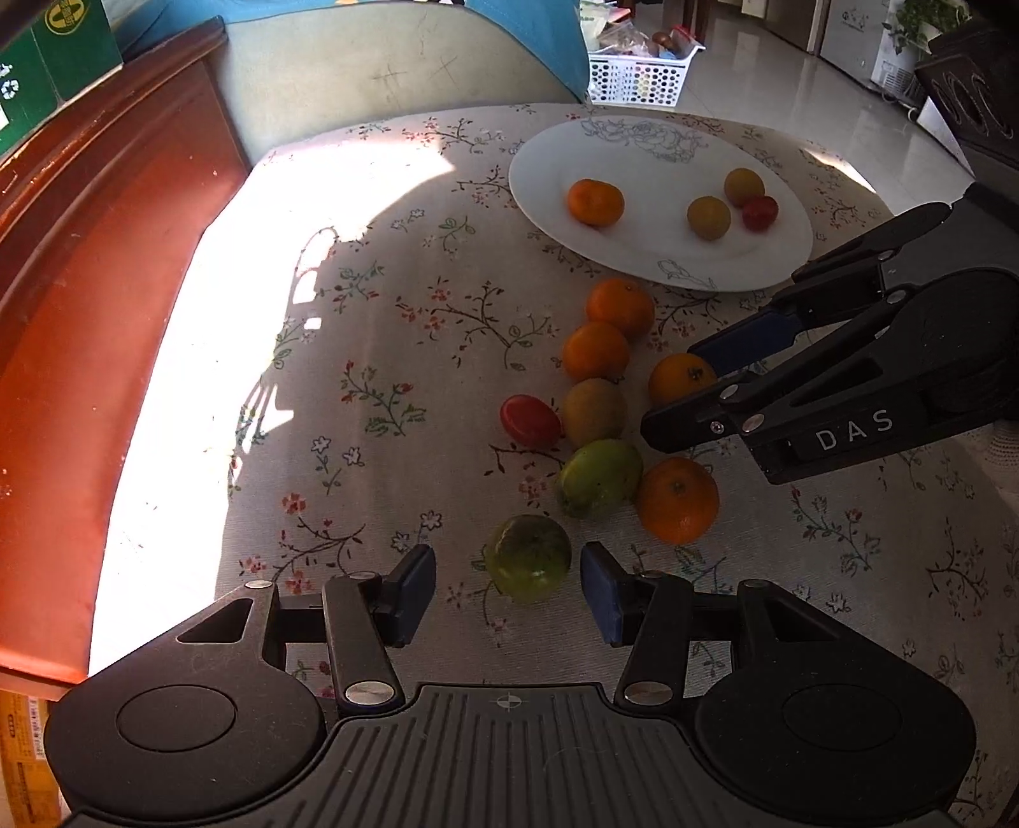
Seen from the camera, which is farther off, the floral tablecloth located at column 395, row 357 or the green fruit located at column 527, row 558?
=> the floral tablecloth
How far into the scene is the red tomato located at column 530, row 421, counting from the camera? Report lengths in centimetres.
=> 19.1 cm
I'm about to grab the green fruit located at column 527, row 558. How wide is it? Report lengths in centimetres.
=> 2.9 cm
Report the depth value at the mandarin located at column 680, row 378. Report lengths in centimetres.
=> 18.4 cm
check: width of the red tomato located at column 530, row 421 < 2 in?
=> yes
